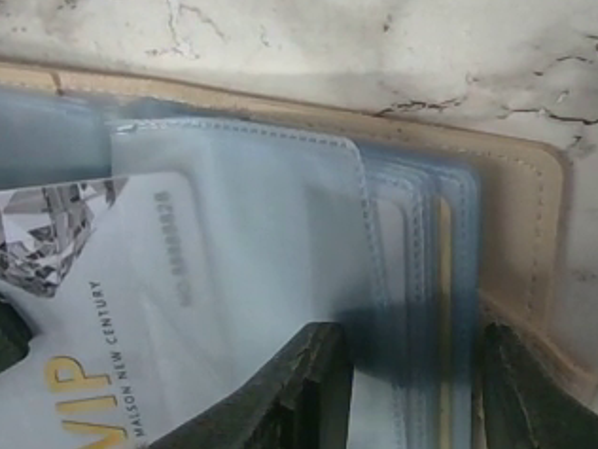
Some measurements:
Judging from the image, how far is the spot at [470, 135] from the spot at [311, 264]? I need it in inches. Tell me briefly.
I'd say 1.5 inches.
I want to know how far the spot at [137, 38] is from the spot at [581, 192]. I need it in inches. Tell me briefly.
Somewhere around 3.5 inches.
depth from camera for the spot at [581, 192]
I need it in inches. Tell me briefly.
I'd estimate 5.1 inches.
Determine the distance from the spot at [492, 2] to the spot at [224, 296]. I need it in inches. Tell me briefly.
Around 3.0 inches, point to point.
Report the depth value at the spot at [538, 127]. I need it in inches. Tell me briefly.
Roughly 5.1 inches.
Which is at a greater distance from the camera, the spot at [470, 135] or the spot at [137, 38]? Tell me briefly.
The spot at [137, 38] is deeper.
